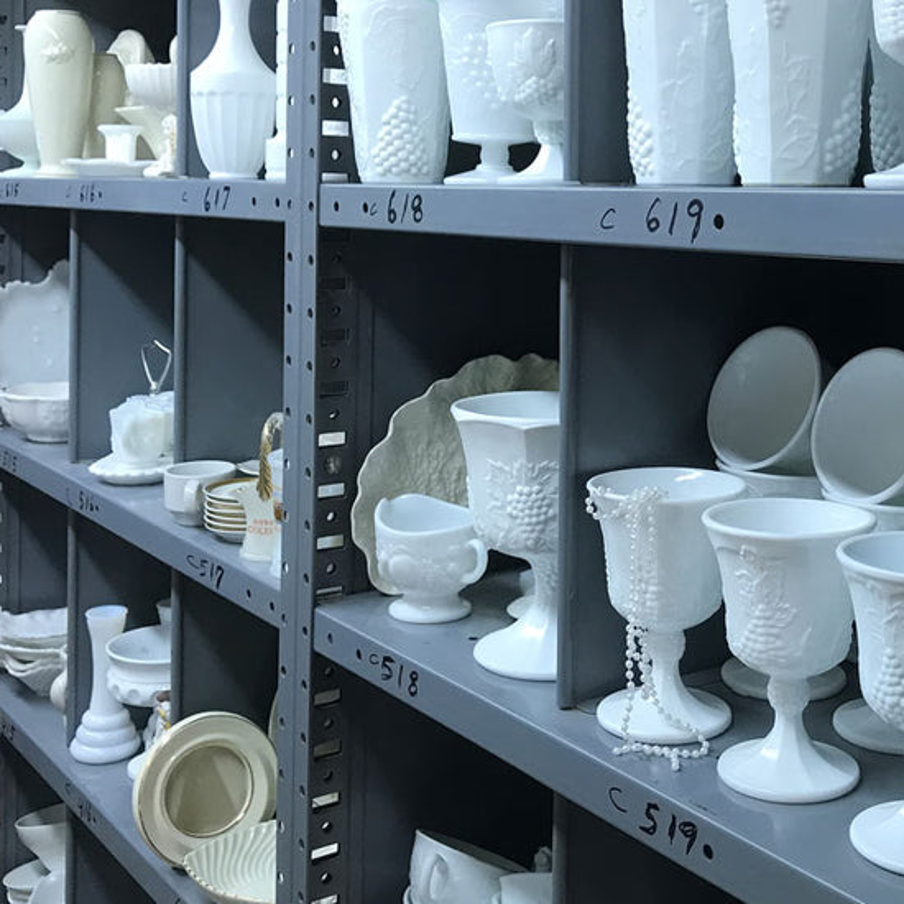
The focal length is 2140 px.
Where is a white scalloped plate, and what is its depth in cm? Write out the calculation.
Location: (434, 442)
Opposite edges: (349, 536), (525, 355)
Apparent size = sqrt((525 - 349)^2 + (536 - 355)^2) = 252 px
Physical size: about 17.5 cm
Distance from the camera = focal length * physical size / apparent size = 2140 * 17.5 / 252 = 148.6 cm
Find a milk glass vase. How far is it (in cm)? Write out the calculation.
Location: (518, 515)
Opposite edges: (508, 395), (531, 681)
Apparent size = sqrt((531 - 508)^2 + (681 - 395)^2) = 287 px
Physical size: about 17.5 cm
Distance from the camera = focal length * physical size / apparent size = 2140 * 17.5 / 287 = 130.5 cm
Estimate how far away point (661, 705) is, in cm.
119.7
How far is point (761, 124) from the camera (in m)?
1.07
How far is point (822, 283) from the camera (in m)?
1.40
